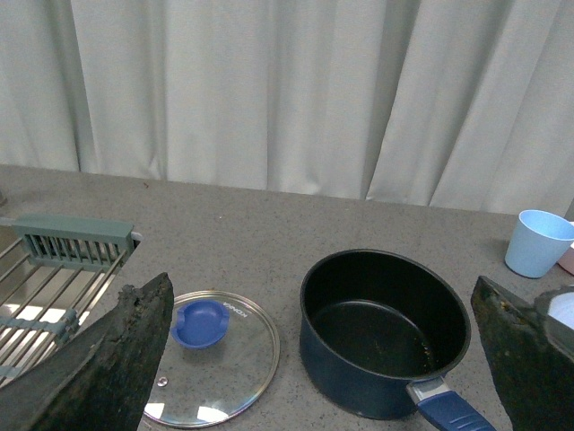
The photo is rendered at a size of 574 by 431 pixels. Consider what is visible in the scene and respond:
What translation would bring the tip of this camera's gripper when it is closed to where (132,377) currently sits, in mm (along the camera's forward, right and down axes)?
(-24, -44, 16)

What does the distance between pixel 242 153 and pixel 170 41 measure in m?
0.22

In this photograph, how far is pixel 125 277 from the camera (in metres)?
0.49

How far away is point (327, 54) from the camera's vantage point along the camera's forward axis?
567 mm

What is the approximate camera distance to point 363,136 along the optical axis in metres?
0.62

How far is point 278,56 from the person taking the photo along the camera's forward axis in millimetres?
583

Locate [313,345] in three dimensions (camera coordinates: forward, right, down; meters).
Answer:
(0.338, 0.025, 0.117)

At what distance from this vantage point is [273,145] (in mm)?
673

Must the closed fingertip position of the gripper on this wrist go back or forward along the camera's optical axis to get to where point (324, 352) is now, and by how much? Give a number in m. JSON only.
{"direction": "forward", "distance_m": 0.221}

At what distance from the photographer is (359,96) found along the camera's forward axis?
1.922 feet

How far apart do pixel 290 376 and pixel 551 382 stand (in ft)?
1.10

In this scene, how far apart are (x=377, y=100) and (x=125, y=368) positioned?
0.61 m

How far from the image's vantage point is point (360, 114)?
602 millimetres

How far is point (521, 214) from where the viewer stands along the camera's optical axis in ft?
1.78

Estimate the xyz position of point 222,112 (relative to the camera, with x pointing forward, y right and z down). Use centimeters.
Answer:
(62.7, -11.2, -19.0)

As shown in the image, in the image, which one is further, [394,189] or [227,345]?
[394,189]

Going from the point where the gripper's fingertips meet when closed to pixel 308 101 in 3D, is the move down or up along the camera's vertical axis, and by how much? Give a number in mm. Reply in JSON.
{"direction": "up", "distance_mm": 224}

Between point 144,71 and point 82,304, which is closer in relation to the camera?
point 82,304

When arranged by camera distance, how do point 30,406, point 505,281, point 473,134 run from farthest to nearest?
point 473,134 > point 505,281 > point 30,406

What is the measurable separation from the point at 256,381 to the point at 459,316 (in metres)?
0.22

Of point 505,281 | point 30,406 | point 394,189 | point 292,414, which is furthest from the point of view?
point 394,189

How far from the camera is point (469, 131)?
0.60 metres

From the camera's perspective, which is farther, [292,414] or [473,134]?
[473,134]

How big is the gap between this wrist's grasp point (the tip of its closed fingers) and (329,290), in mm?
346

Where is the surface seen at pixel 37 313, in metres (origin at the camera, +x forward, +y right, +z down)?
(0.506, -0.356, 0.132)

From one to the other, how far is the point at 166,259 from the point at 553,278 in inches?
23.14

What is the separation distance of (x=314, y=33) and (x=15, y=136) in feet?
2.00
